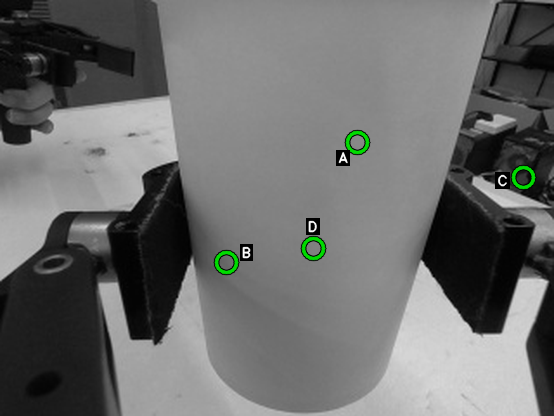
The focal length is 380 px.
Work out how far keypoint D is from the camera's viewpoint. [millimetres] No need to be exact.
~75 millimetres
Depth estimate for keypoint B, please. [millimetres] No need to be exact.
~85 millimetres
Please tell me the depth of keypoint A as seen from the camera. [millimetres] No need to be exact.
~64 millimetres
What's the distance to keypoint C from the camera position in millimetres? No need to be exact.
~1550 millimetres
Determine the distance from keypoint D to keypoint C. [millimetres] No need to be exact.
~1792 millimetres
